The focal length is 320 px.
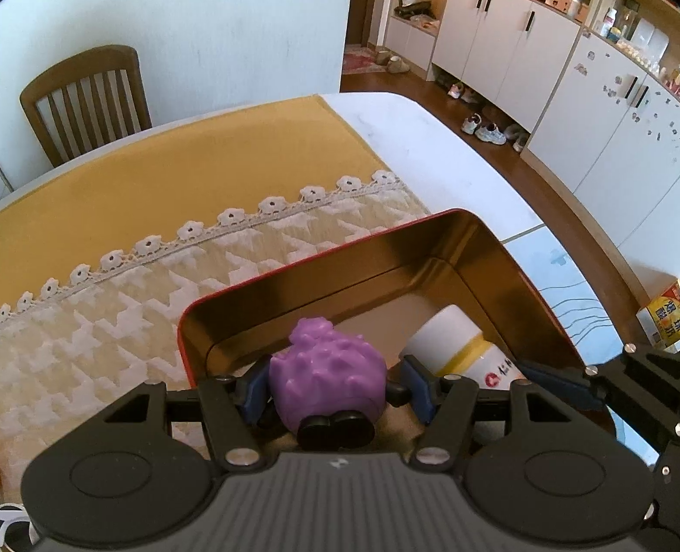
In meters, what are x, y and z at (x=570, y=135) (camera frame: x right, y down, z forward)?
(1.245, -0.772, 1.301)

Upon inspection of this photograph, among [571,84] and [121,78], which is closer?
[121,78]

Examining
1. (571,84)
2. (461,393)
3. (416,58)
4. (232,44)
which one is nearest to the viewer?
(461,393)

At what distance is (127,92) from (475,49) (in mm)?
1991

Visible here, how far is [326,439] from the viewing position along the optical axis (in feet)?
0.369

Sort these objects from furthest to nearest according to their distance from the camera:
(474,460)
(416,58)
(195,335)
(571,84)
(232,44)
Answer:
(416,58) > (571,84) > (232,44) > (195,335) > (474,460)

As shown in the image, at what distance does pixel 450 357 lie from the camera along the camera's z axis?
0.151m

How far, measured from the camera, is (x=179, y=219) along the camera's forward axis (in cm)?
24.0

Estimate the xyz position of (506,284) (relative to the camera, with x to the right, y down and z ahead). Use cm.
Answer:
(10.2, 0.5, 18.2)

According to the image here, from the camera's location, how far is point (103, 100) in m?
0.626

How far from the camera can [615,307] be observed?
1.175 meters

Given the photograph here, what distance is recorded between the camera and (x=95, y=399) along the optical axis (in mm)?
158

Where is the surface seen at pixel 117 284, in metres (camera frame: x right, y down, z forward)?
(-0.167, 0.006, 0.203)

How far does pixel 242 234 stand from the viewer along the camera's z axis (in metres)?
0.237

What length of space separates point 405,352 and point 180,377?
5.33 inches

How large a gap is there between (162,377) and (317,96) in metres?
0.353

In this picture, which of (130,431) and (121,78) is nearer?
(130,431)

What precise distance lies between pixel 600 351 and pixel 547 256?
10.7 cm

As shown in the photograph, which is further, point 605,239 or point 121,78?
point 605,239

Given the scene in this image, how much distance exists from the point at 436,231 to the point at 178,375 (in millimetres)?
186

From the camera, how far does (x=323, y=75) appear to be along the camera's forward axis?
102.1 centimetres

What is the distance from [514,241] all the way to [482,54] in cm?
202.9

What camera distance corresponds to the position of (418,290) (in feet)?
0.745
